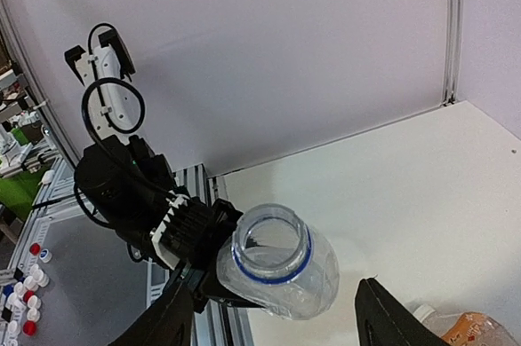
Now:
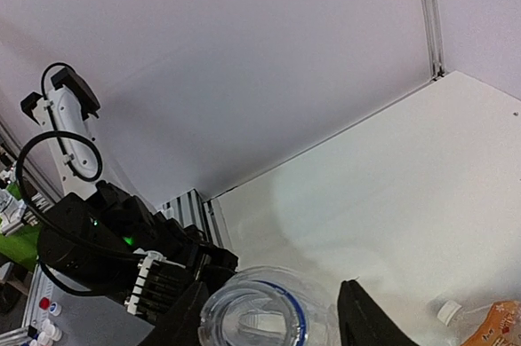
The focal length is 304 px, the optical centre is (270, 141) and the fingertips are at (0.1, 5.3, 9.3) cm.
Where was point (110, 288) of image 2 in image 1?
[129, 225]
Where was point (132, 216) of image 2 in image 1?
[159, 169]
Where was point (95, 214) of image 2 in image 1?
[133, 157]
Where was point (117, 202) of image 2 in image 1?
[147, 156]
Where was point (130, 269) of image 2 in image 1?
[152, 212]
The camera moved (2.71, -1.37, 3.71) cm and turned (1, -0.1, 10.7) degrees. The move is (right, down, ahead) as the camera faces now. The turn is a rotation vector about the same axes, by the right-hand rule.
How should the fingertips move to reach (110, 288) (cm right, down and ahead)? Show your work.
In image 1: (129, 225)
Lens distortion: too large to triangulate
Depth by eye ≈ 20.2 cm
Right of the camera ≈ -12.9 cm
Down from the camera ≈ 11.9 cm
Offset = (right, down, depth) - fingertips = (-12.9, 11.9, 20.2) - (0.1, 5.3, 9.3) = (-13.0, 6.6, 10.9) cm
Would the fingertips close on that exact spot? no
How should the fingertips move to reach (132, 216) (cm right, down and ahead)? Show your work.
In image 1: (159, 169)
Lens distortion: too large to triangulate
Depth by eye ≈ 28.1 cm
Right of the camera ≈ -14.1 cm
Down from the camera ≈ 7.7 cm
Offset = (right, down, depth) - fingertips = (-14.1, 7.7, 28.1) - (0.1, 5.3, 9.3) = (-14.2, 2.4, 18.8) cm
Would the fingertips close on that exact spot? no
